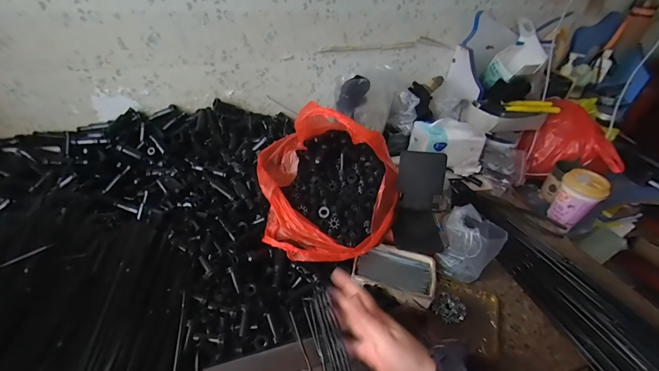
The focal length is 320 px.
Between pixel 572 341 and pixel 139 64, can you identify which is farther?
pixel 139 64

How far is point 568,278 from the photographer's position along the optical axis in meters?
0.53

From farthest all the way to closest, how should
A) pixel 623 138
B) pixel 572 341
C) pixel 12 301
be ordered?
pixel 623 138, pixel 572 341, pixel 12 301

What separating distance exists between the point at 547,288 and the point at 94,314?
25.67 inches

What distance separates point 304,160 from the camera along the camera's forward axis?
1.909ft

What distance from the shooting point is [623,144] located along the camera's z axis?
3.348ft

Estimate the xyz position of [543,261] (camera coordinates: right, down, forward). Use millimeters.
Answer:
(374, 133, 556)

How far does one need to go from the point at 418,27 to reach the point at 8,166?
34.69 inches

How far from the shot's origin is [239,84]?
0.71 m

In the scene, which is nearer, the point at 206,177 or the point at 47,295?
the point at 47,295

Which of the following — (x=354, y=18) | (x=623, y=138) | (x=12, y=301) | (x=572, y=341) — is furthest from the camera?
(x=623, y=138)

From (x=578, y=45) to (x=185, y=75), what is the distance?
1.18 meters

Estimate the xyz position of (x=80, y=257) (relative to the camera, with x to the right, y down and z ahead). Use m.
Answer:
(-0.317, 0.091, 0.406)

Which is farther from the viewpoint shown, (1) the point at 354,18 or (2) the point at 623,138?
(2) the point at 623,138

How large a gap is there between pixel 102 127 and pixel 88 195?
0.17 meters

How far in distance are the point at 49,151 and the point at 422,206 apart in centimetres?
71.2

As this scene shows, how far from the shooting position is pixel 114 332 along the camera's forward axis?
0.37 meters

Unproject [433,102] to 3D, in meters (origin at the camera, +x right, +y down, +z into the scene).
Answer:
(0.260, -0.207, 0.794)

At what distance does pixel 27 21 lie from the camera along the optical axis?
52.6 centimetres

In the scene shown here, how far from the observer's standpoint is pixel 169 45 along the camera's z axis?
617 mm

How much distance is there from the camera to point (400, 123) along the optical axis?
0.77 m

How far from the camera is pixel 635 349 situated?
449mm

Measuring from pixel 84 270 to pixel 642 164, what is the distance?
1.38 metres
